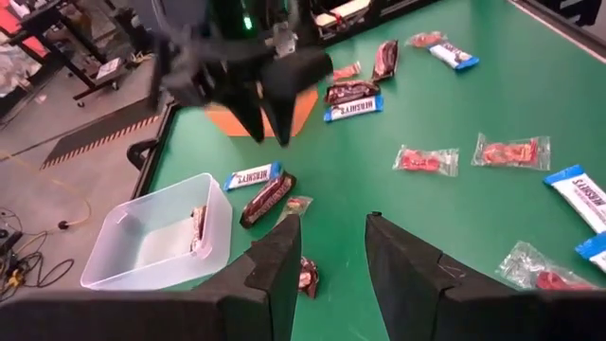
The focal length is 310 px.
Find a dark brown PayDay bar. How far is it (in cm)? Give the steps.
Position in the image: (276, 188)
Edge pixels: (240, 222), (291, 175)
Size in the image = √((291 − 240)² + (222 − 175)²) = 69 px
Real size ≈ 9.3 cm
Depth = focal length × real size / size in the image = 310 × 9.3 / 69 = 41.8 cm
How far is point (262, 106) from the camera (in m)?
0.31
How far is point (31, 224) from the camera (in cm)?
243.6
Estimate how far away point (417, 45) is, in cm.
53.2
